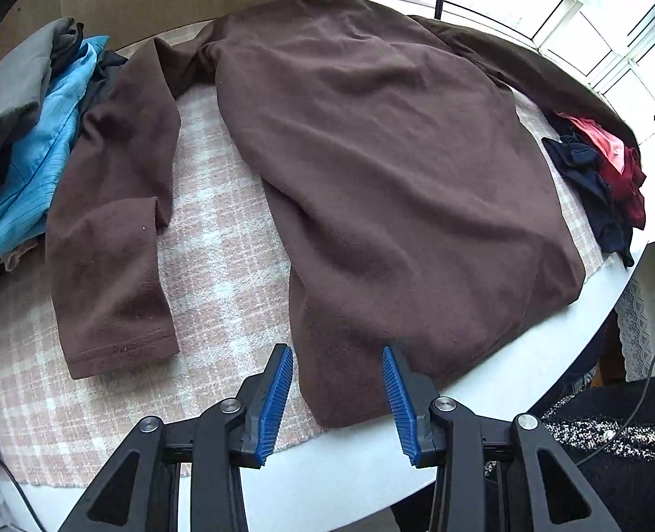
Which is at less depth: the surface at [393, 355] or the surface at [428, 401]?
A: the surface at [393, 355] B: the surface at [428, 401]
-> B: the surface at [428, 401]
In terms of distance from the camera, by what margin does the surface at [415, 282] exceed the surface at [293, 426]?
-> 24 mm
From this vantage point, how far off is the surface at [203, 148]?
A: 93 mm B: 188 mm
-> B: 188 mm
Find which of the surface at [422, 402] and the surface at [388, 275] lies farther from the camera.
A: the surface at [422, 402] B: the surface at [388, 275]
-> B: the surface at [388, 275]
The surface at [422, 402] is how far from the surface at [203, 148]?
A: 143 mm B: 96 mm C: 214 mm D: 64 mm
-> C: 214 mm
How far is the surface at [388, 275] located from the surface at [393, 355]?
A: 68 mm B: 30 mm C: 45 mm
-> A: 68 mm
